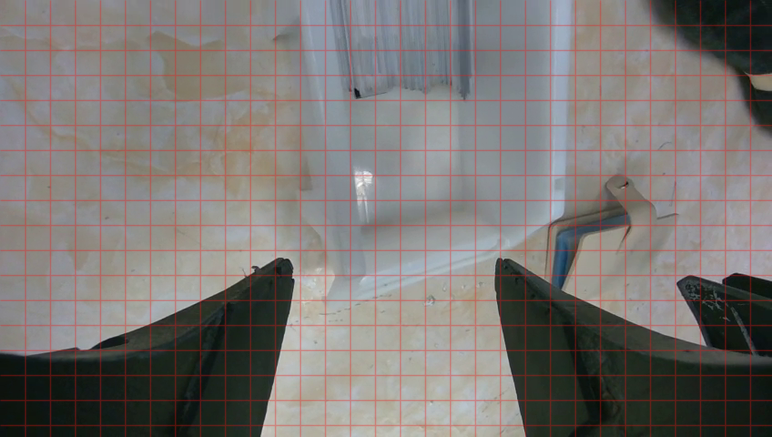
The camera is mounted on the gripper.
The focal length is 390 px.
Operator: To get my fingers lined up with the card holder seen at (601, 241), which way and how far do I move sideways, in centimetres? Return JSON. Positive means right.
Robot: {"right_cm": 16}
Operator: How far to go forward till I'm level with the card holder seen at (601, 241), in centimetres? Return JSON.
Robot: {"estimate_cm": 9}
